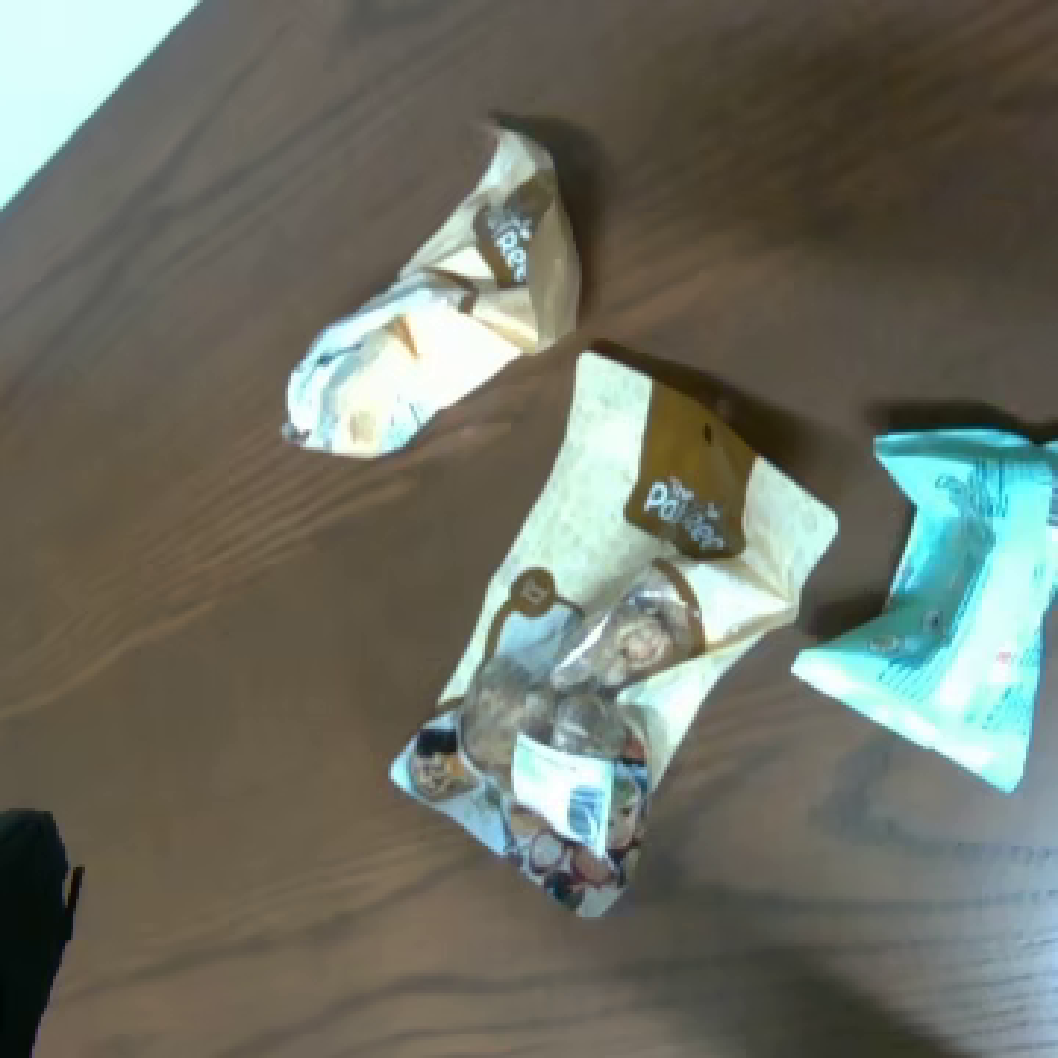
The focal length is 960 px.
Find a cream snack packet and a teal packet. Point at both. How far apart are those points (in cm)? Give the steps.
Cream snack packet: pixel (671, 542), depth ≈ 40.7 cm
Teal packet: pixel (933, 671), depth ≈ 32.5 cm
Difference in the image plane ≈ 8.8 cm
Depth difference = 40.7 − 32.5 = 8.2 cm
Straight-line distance = √(difference in the image plane² + depth difference²) = √(8.8² + 8.2²) = 12.0 cm
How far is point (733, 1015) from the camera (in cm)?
40.2
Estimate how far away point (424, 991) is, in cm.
48.2
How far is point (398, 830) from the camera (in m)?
0.49
